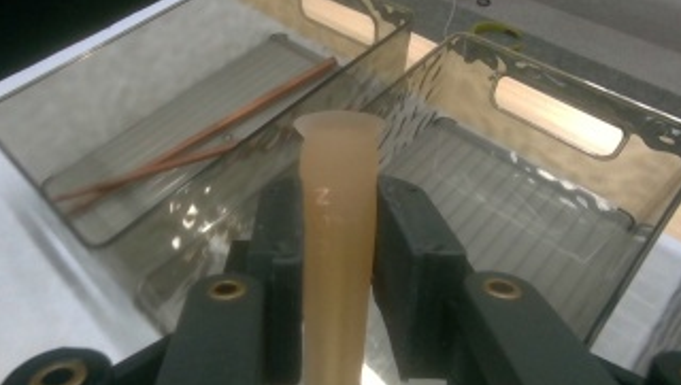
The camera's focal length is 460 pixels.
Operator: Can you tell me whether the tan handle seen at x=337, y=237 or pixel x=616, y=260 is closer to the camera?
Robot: tan handle seen at x=337, y=237
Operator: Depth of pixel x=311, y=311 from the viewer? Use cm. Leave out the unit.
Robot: 8.3
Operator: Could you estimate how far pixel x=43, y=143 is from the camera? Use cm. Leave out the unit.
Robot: 31.2
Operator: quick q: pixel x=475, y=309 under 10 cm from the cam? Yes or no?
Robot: Yes.
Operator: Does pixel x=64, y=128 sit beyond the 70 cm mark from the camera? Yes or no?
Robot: No.
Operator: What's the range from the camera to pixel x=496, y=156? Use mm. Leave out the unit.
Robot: 347
